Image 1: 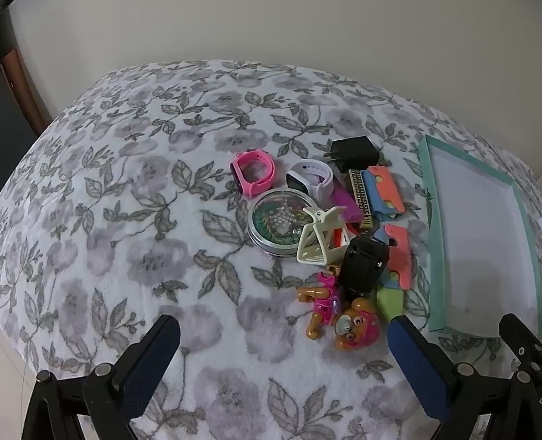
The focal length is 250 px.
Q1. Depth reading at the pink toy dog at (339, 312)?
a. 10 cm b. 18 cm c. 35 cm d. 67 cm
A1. b

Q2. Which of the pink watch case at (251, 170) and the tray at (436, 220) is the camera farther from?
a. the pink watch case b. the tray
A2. a

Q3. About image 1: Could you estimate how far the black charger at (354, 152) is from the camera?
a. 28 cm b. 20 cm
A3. a

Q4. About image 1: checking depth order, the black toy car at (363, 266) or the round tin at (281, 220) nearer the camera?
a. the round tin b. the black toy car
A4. b

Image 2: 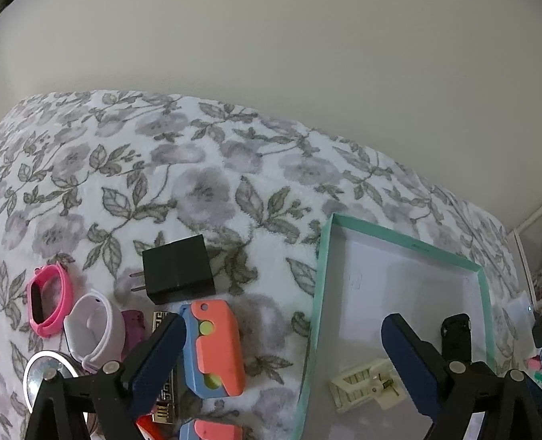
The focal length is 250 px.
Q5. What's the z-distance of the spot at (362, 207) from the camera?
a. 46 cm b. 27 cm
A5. b

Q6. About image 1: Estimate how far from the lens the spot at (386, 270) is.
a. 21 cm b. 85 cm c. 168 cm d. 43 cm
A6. a

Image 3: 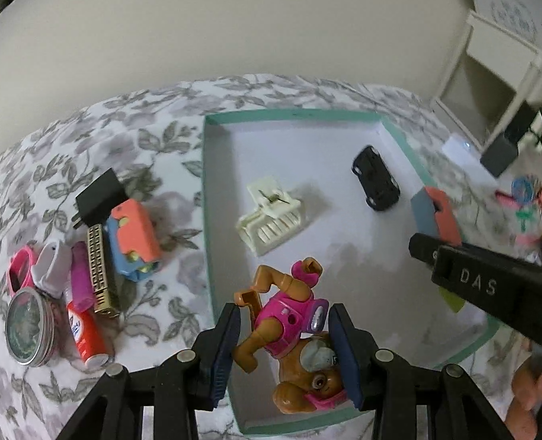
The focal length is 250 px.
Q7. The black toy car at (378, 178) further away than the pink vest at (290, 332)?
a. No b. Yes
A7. b

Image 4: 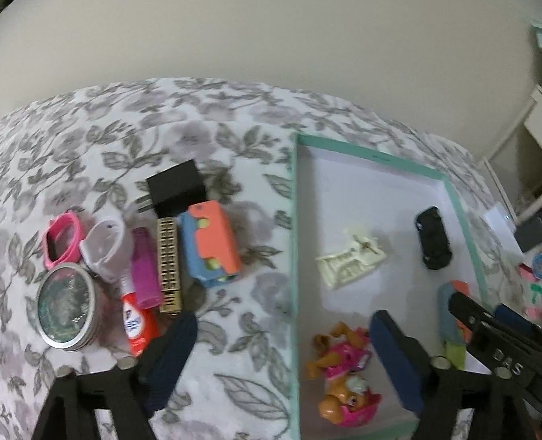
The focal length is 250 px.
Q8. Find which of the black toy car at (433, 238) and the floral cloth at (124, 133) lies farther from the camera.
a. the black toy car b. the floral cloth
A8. b

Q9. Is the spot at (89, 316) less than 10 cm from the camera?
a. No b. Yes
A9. a

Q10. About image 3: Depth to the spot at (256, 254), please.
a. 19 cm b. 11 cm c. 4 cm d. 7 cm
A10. a

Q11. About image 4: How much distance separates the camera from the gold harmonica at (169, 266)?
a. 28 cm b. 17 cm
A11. b

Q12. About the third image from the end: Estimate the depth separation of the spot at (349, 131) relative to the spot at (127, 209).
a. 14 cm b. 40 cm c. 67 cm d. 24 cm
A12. a

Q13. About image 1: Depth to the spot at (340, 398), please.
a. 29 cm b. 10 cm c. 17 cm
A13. c

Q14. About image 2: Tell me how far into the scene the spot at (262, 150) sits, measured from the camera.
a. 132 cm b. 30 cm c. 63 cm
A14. b

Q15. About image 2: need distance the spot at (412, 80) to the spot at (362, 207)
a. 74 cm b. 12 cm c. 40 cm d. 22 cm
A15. d

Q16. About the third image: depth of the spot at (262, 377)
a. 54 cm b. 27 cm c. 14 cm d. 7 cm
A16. c

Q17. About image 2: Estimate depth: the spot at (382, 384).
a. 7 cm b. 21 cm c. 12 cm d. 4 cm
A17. c

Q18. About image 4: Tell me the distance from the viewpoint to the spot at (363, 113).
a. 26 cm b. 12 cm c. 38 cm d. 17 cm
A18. c

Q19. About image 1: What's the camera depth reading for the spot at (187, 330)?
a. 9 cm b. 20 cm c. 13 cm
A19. b

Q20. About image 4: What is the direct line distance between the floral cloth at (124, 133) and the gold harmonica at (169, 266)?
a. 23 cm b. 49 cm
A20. a

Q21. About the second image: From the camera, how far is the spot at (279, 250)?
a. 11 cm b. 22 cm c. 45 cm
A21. b

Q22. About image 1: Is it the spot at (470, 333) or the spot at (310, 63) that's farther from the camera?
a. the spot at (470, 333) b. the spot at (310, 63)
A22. b

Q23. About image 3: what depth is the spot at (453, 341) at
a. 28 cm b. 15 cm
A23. b

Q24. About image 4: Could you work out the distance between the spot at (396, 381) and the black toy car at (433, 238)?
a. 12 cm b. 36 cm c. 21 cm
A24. c

